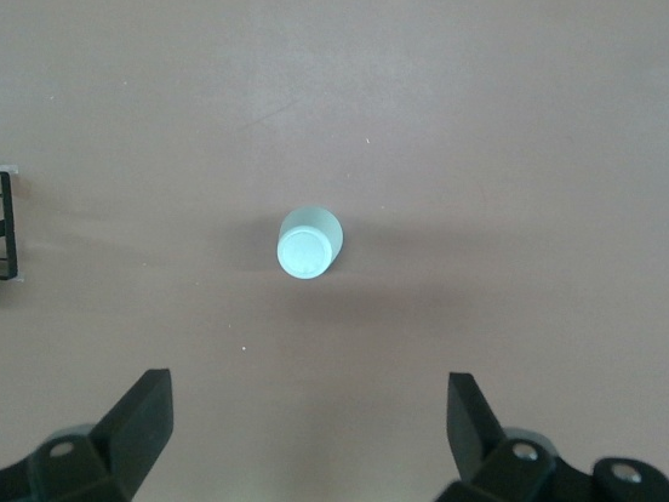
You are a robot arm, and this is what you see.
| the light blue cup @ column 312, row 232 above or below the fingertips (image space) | above |
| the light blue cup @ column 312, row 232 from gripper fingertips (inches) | 12 |
